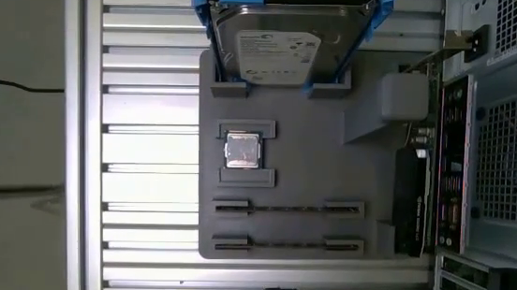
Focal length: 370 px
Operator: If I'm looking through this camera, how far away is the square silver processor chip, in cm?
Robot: Close to 35.4 centimeters.
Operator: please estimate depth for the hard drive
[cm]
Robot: I'd say 25.4 centimeters.
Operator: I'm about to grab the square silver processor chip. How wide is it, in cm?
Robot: Best guess: 3.5 centimeters.
